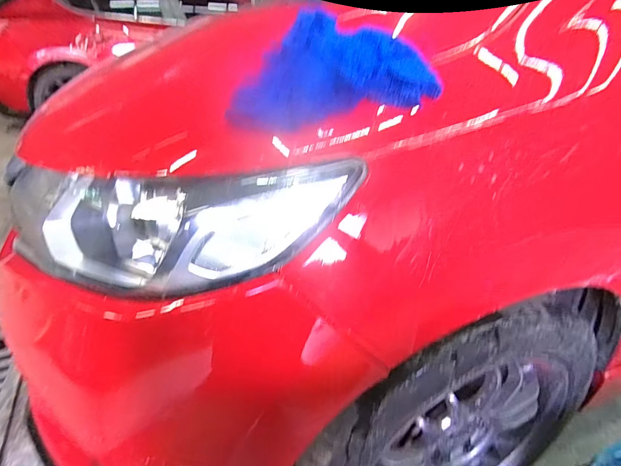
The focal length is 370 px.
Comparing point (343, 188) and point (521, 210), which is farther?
point (521, 210)

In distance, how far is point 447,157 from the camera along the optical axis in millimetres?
389

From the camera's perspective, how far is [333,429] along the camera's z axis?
49.3cm

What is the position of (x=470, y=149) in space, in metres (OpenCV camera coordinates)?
(0.171, -0.089, 0.395)

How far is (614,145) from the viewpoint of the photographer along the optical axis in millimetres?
458

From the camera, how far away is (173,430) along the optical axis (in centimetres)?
60.3

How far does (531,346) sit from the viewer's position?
0.541m

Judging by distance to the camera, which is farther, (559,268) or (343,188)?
(559,268)

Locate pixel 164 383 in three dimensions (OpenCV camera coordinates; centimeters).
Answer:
(-23.2, 23.8, 57.7)

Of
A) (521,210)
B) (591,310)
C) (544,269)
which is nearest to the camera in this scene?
(521,210)

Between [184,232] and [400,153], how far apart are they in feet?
0.769

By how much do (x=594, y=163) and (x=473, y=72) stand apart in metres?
0.194

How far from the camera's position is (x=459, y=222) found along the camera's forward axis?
393 mm

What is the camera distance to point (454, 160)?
390 millimetres

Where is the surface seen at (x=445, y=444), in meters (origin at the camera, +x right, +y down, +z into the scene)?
(0.241, 0.378, 0.659)

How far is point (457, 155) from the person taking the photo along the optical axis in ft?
1.284

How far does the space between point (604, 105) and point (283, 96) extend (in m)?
0.404

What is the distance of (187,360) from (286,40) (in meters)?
0.483

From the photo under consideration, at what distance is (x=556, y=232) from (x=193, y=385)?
56.4 centimetres

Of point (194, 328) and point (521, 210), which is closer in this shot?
point (521, 210)

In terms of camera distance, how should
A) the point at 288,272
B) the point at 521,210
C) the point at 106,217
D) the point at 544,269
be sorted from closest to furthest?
the point at 288,272 < the point at 521,210 < the point at 544,269 < the point at 106,217

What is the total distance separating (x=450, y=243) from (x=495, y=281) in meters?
0.093

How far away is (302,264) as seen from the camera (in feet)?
1.212
